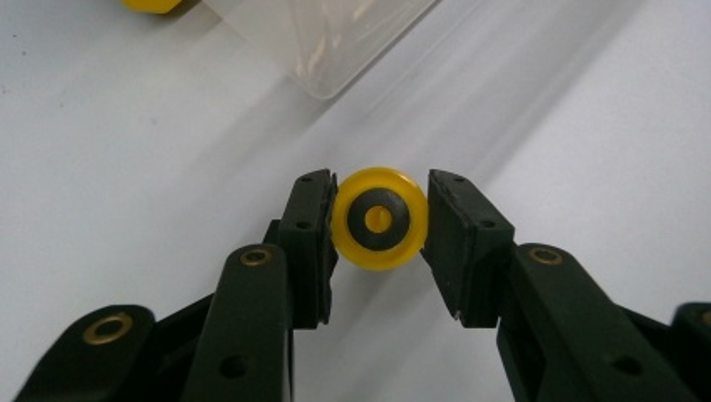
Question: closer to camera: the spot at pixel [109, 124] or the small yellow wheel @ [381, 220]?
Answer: the small yellow wheel @ [381, 220]

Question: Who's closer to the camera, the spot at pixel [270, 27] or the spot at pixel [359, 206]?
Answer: the spot at pixel [359, 206]

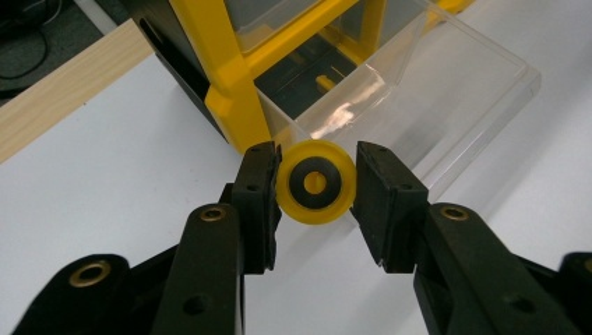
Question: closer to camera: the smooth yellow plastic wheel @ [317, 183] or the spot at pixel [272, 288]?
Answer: the smooth yellow plastic wheel @ [317, 183]

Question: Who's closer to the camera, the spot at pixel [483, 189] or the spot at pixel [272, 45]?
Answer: the spot at pixel [272, 45]

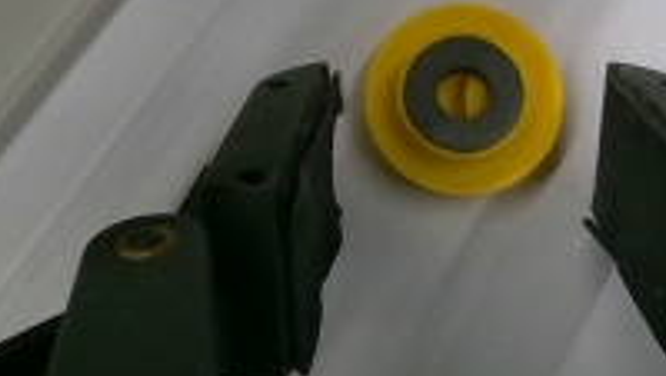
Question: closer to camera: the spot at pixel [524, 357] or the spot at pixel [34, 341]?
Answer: the spot at pixel [34, 341]

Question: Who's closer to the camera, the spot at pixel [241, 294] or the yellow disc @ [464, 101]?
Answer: the spot at pixel [241, 294]

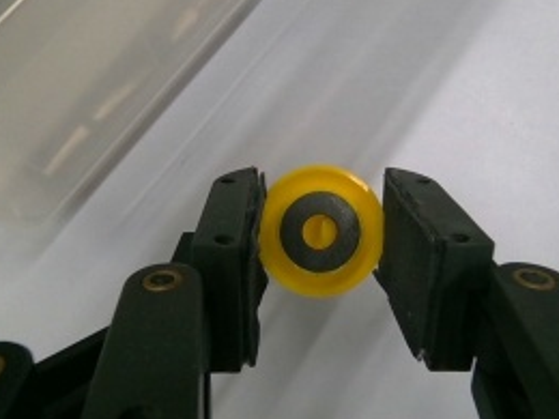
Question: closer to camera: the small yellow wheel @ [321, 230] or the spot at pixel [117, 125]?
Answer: the small yellow wheel @ [321, 230]

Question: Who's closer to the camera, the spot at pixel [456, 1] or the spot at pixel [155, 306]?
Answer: the spot at pixel [155, 306]

